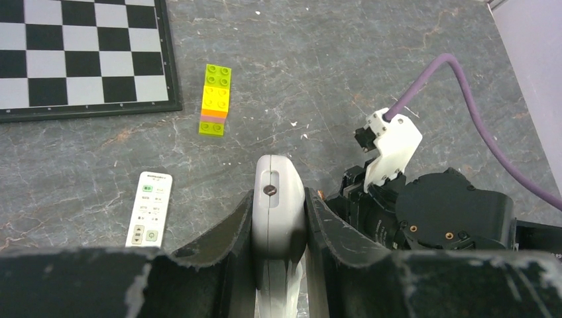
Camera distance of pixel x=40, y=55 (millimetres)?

Its depth is about 326 mm.

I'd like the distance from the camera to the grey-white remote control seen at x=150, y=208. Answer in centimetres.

Its depth is about 32.1 cm.

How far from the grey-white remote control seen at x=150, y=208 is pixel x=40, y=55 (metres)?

approx 0.217 m

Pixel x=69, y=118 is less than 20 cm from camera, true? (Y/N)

N

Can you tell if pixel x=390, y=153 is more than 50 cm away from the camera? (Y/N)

N

